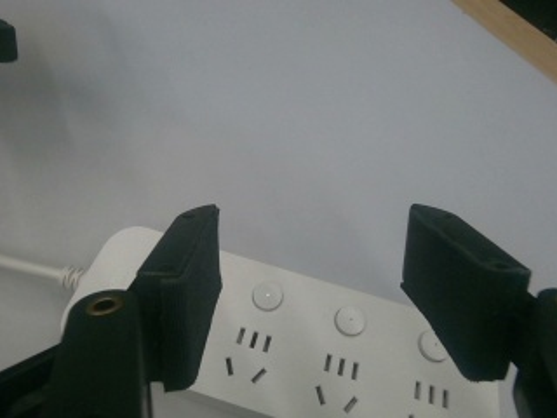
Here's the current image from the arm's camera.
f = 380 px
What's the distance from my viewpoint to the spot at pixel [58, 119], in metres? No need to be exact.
About 0.28 m
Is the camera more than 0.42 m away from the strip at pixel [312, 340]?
No
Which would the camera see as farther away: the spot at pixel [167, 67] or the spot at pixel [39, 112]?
The spot at pixel [167, 67]
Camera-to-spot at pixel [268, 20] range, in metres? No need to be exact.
About 0.38 m
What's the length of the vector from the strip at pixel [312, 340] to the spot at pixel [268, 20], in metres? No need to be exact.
About 0.32 m
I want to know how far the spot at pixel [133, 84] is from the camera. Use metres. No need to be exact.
About 0.31 m
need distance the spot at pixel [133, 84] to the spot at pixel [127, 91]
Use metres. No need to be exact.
About 0.01 m
